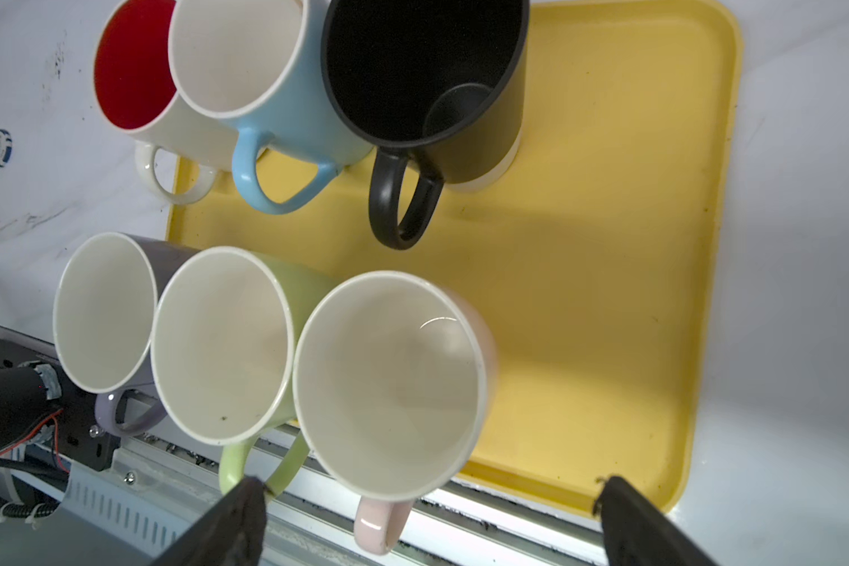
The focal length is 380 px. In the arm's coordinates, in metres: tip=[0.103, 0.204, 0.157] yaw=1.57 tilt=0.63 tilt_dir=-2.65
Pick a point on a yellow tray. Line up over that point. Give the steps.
Yellow tray: pixel (604, 258)
Going straight down, the gripper lands at: (461, 446)
Error right in the image ≈ 0.060 m
Error up in the image ≈ 0.073 m
Image right, in the arm's axes = (cos(yaw), sin(yaw)) = (cos(1.57), sin(1.57)) = (0.001, 1.000)
Image up, in the arm's axes = (-sin(yaw), cos(yaw)) = (-1.000, 0.001)
Move = error right × image right + error up × image up = 0.060 × (0.001, 1.000) + 0.073 × (-1.000, 0.001) = (-0.073, 0.060) m
New position = tip + move = (0.103, 0.204) + (-0.073, 0.060) = (0.030, 0.264) m
Length of the move = √((-0.073)² + 0.060²) = 0.094 m
Lined up to begin with (within 0.02 m)? 0.094 ≥ 0.02, so no
